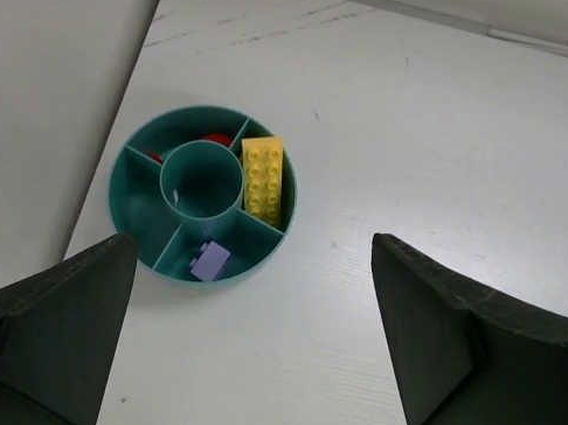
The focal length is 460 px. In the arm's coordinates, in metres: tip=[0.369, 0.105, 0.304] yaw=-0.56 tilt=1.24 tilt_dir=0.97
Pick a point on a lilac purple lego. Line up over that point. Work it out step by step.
Lilac purple lego: at (206, 266)
Spot straight below the gripper: (231, 320)
Gap right in the picture ≈ -0.022 m
Gap up in the picture ≈ 0.037 m
Picture right, in the arm's axes = (cos(yaw), sin(yaw)) = (cos(-0.56), sin(-0.56)) = (0.847, -0.531)
Picture up, in the arm's axes = (-sin(yaw), cos(yaw)) = (0.531, 0.847)
Move = gap right × picture right + gap up × picture up = -0.022 × (0.847, -0.531) + 0.037 × (0.531, 0.847) = (0.001, 0.043) m
Goal = tip + move = (0.369, 0.105) + (0.001, 0.043) = (0.370, 0.148) m
Distance to move = √(0.001² + 0.043²) = 0.043 m
Lined up before the move (within 0.02 m)? 0.043 ≥ 0.02, so no
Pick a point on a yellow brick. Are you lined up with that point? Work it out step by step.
Yellow brick: at (262, 152)
Spot straight below the gripper: (231, 320)
Gap right in the picture ≈ 0.020 m
Gap up in the picture ≈ 0.119 m
Picture right, in the arm's axes = (cos(yaw), sin(yaw)) = (cos(-0.56), sin(-0.56)) = (0.847, -0.531)
Picture up, in the arm's axes = (-sin(yaw), cos(yaw)) = (0.531, 0.847)
Move = gap right × picture right + gap up × picture up = 0.020 × (0.847, -0.531) + 0.119 × (0.531, 0.847) = (0.080, 0.090) m
Goal = tip + move = (0.369, 0.105) + (0.080, 0.090) = (0.449, 0.195) m
Distance to move = √(0.080² + 0.090²) = 0.120 m
Lined up (within 0.02 m)? 0.120 ≥ 0.02, so no
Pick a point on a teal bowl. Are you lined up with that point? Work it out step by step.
Teal bowl: at (198, 185)
Spot straight below the gripper: (231, 320)
Gap right in the picture ≈ -0.034 m
Gap up in the picture ≈ 0.120 m
Picture right, in the arm's axes = (cos(yaw), sin(yaw)) = (cos(-0.56), sin(-0.56)) = (0.847, -0.531)
Picture up, in the arm's axes = (-sin(yaw), cos(yaw)) = (0.531, 0.847)
Move = gap right × picture right + gap up × picture up = -0.034 × (0.847, -0.531) + 0.120 × (0.531, 0.847) = (0.035, 0.120) m
Goal = tip + move = (0.369, 0.105) + (0.035, 0.120) = (0.404, 0.225) m
Distance to move = √(0.035² + 0.120²) = 0.125 m
Lined up (within 0.02 m)? 0.125 ≥ 0.02, so no
